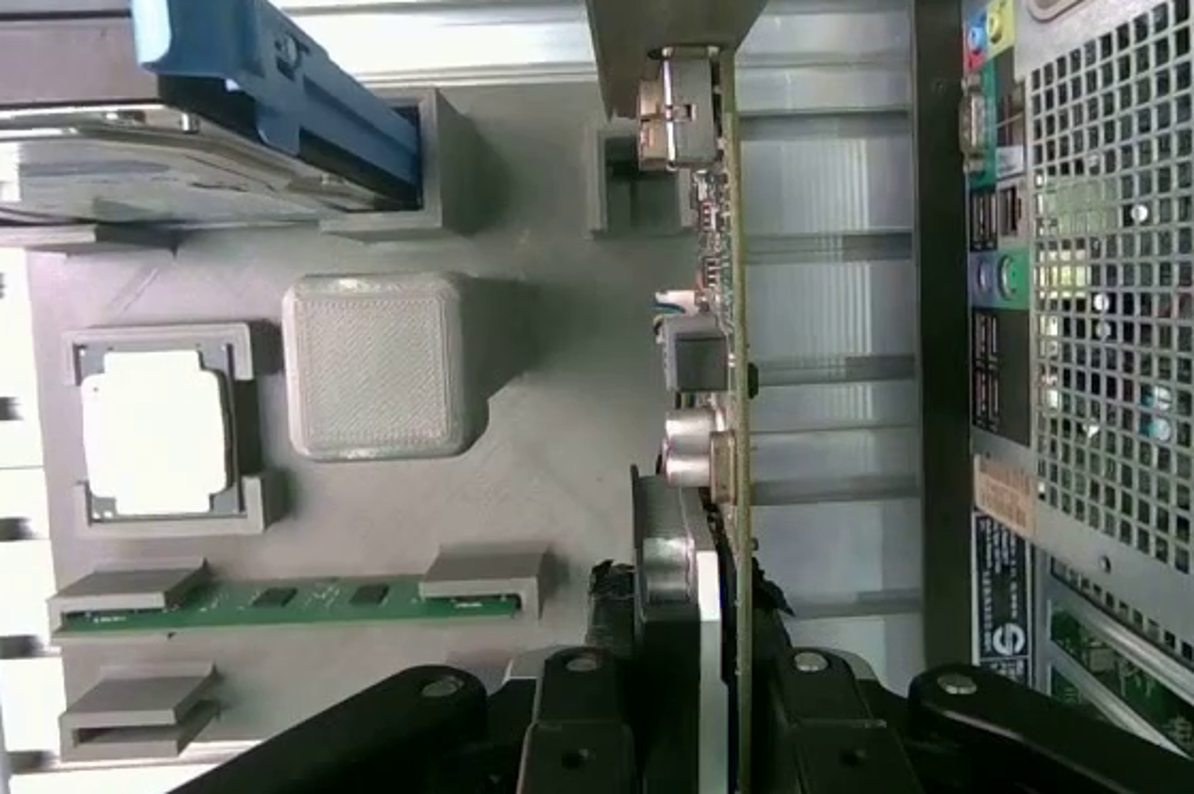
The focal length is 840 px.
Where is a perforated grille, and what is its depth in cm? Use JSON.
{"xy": [1163, 144], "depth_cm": 16.5}
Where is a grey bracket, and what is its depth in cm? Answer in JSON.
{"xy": [146, 709], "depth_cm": 24.9}
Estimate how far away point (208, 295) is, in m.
0.26
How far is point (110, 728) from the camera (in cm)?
25.6
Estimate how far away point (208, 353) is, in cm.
25.5
